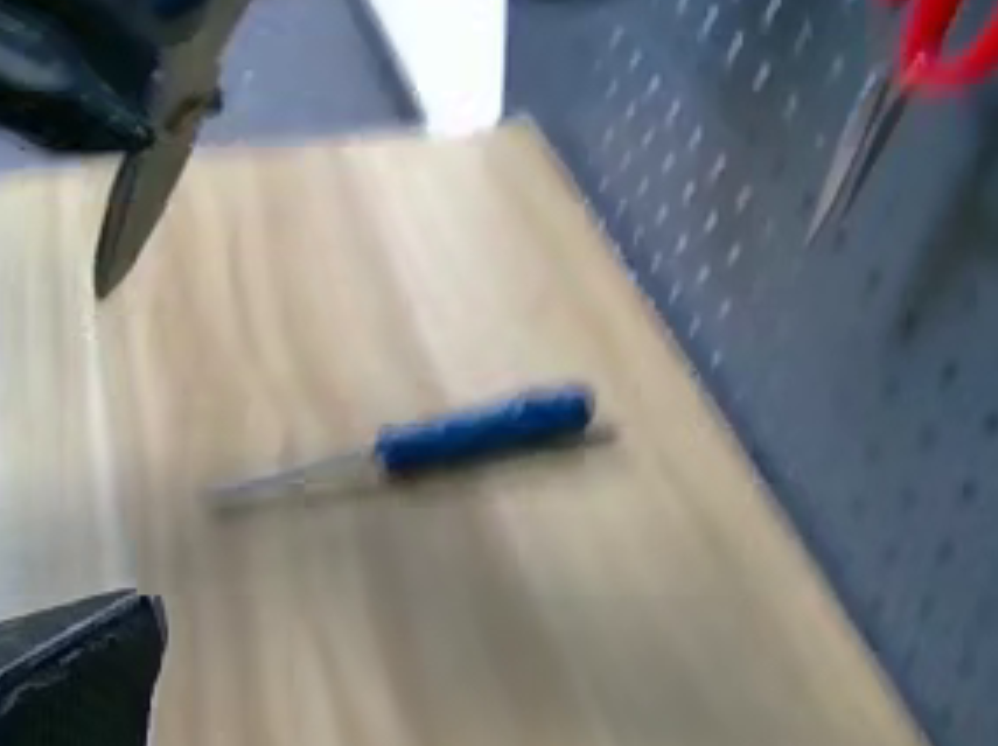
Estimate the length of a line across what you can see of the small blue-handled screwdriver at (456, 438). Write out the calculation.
Real size ~ 15.0 cm
Opposite edges: (216, 498), (593, 404)
Size in the image = sqrt((593 - 216)**2 + (498 - 404)**2) = 389 px
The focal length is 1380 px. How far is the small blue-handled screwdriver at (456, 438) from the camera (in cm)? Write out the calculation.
Depth = focal length * real size / size in the image = 1380 * 15.0 / 389 = 53.2 cm
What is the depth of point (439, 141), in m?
0.73
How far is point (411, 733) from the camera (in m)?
0.44
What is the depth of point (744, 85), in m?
0.49
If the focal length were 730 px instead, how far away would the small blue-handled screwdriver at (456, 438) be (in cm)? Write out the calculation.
Depth = focal length * real size / size in the image = 730 * 15.0 / 389 = 28.1 cm
